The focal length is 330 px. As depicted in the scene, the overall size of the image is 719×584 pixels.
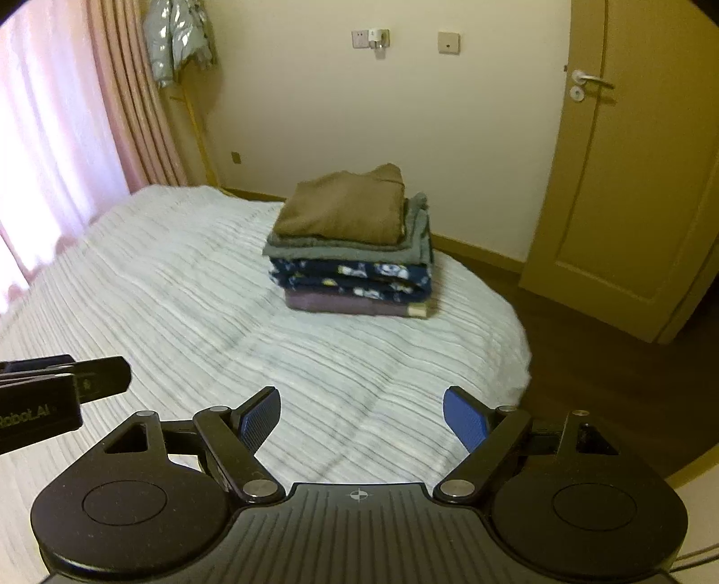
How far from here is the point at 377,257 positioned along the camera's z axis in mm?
570

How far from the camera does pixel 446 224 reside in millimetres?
1656

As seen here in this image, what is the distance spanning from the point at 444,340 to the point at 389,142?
4.006 feet

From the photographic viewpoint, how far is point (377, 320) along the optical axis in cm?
65.2

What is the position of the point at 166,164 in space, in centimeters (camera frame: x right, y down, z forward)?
(-121.3, -90.6, 168.1)

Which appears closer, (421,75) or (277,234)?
(277,234)

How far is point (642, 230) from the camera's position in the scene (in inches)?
37.09

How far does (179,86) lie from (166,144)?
0.382 meters

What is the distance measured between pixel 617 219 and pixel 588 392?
2.315ft

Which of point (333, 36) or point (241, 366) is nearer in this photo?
point (241, 366)

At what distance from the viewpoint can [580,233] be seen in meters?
1.136

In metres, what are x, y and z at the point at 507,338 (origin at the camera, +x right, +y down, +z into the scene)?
(0.298, 0.058, 0.643)

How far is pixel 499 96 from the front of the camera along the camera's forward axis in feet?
3.502

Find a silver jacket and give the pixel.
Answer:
(178,38)

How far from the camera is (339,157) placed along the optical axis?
167.5 cm

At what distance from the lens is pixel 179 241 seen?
930mm

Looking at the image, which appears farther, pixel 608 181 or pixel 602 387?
pixel 602 387

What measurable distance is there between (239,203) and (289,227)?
59.6cm
